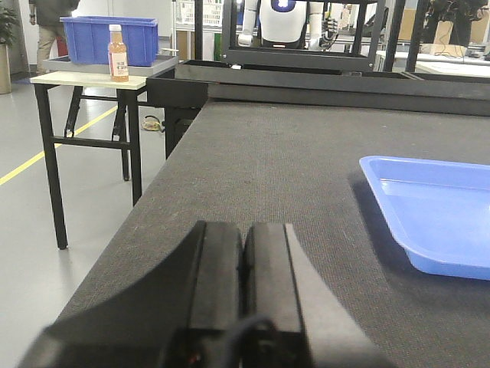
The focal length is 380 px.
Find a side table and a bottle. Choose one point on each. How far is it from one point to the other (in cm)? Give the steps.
Side table: pixel (85, 80), depth ≈ 120.4 cm
Bottle: pixel (117, 54), depth ≈ 117.9 cm
Difference across the image ≈ 13.4 cm
Depth difference = 120.4 - 117.9 = 2.5 cm
Total distance = √(difference across the image² + depth difference²) = √(13.4² + 2.5²) = 13.6 cm
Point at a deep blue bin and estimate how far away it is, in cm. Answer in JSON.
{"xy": [108, 39], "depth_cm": 127.1}
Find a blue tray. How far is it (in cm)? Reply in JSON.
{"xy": [440, 215], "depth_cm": 45.1}
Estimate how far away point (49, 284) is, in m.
1.588
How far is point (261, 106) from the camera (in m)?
0.935
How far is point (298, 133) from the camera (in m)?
0.752
